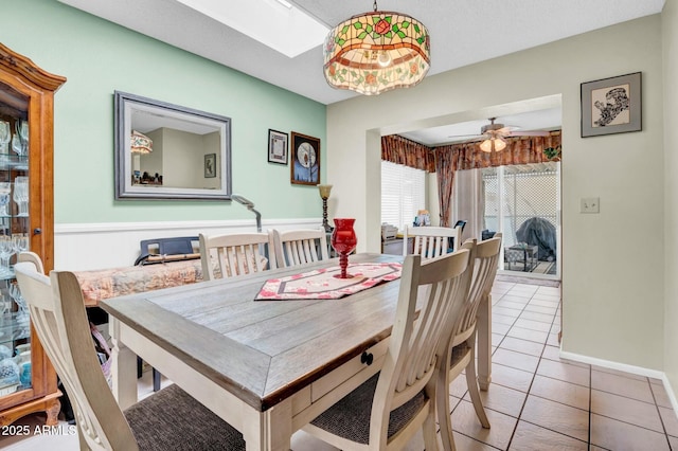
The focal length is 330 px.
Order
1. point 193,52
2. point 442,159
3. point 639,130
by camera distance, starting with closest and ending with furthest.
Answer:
point 639,130 → point 193,52 → point 442,159

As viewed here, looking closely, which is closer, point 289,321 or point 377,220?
point 289,321

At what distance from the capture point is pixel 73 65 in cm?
212

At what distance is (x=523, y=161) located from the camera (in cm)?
530

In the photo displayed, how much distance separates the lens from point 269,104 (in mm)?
3322

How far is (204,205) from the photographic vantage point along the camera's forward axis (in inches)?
112

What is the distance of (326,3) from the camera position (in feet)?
6.81

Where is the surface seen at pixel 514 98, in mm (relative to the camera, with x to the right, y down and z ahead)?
(1415, -1022, 2678)

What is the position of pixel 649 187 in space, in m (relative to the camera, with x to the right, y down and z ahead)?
(2.01, -0.24, 2.15)

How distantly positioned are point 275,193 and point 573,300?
2720 mm

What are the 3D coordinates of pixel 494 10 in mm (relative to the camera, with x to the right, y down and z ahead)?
(998, -1386, 2133)

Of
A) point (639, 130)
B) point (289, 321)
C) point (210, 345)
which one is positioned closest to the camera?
point (210, 345)

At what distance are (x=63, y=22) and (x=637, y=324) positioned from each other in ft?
13.8

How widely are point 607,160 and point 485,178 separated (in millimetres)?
3744

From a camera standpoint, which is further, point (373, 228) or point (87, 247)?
point (373, 228)

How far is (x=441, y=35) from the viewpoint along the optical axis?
2.44m

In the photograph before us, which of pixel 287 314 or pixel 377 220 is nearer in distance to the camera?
pixel 287 314

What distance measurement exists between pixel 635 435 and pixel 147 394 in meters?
2.58

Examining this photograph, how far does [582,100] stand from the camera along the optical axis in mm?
2381

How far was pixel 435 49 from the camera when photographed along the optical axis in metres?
2.63

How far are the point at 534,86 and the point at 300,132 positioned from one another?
2221 mm

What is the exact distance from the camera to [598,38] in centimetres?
233

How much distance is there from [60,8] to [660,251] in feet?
13.4
